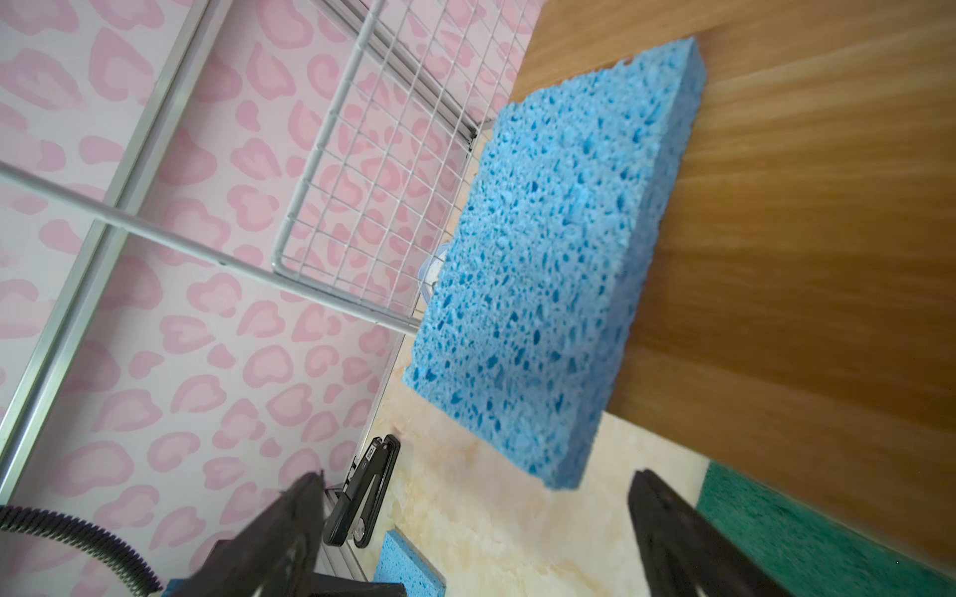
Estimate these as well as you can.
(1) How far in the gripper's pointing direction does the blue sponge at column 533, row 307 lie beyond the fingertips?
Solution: 2.8 cm
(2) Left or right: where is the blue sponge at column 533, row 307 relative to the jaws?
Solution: right
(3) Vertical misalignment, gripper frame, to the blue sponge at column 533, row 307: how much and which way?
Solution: up 4.0 cm
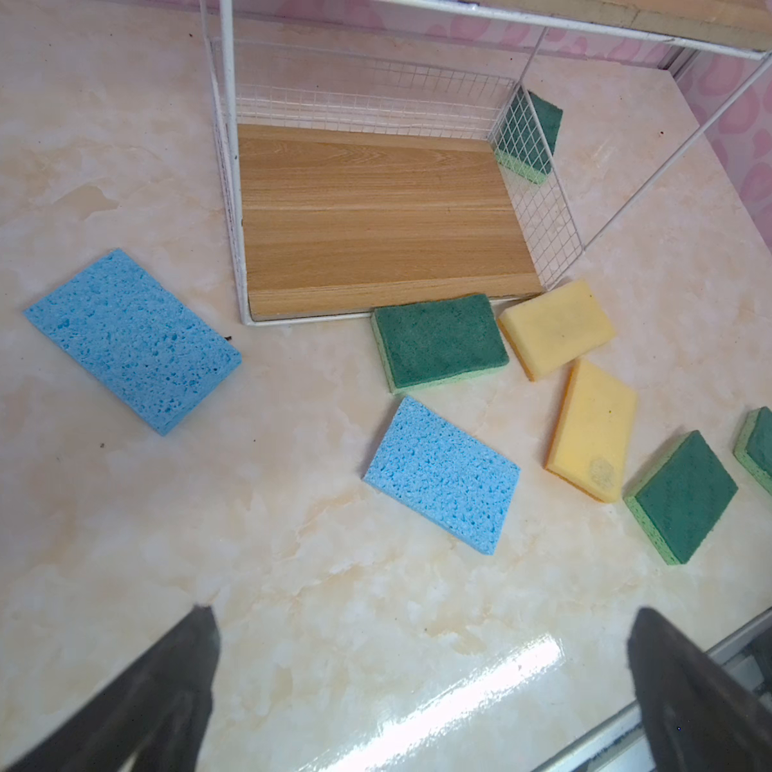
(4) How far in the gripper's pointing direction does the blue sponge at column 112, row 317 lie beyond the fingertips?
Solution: 23.4 cm
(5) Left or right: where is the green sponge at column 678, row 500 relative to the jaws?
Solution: right
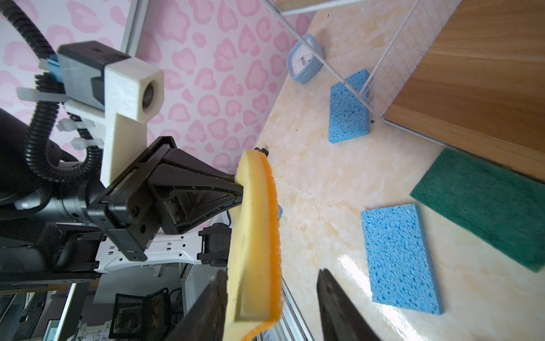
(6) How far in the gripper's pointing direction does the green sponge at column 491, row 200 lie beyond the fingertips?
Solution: 10.4 cm
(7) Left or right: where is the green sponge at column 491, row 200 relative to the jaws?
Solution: right
